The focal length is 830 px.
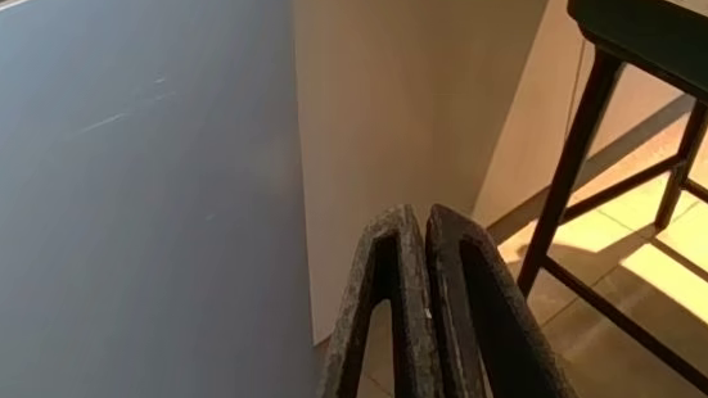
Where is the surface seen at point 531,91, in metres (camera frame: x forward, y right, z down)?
(1.438, 0.307, -0.183)

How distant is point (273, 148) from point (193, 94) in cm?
13.8

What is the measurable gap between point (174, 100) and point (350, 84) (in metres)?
0.35

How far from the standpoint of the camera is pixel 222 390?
1010 millimetres

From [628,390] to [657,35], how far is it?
671mm

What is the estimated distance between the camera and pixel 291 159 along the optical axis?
91.8 centimetres

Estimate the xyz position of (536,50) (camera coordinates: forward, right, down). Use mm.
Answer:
(1378, 302, -243)

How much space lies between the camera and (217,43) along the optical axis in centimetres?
76.7

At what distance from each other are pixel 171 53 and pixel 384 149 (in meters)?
0.51

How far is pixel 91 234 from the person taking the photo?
75.4cm

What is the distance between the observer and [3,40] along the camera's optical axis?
24.22 inches

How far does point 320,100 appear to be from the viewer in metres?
1.03

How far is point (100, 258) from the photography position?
77.3 cm

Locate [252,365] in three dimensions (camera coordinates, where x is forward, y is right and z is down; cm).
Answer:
(103.1, -12.9, 21.3)

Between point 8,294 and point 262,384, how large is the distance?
43.6cm

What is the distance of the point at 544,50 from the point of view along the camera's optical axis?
140.0 cm

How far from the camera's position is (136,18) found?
0.69m
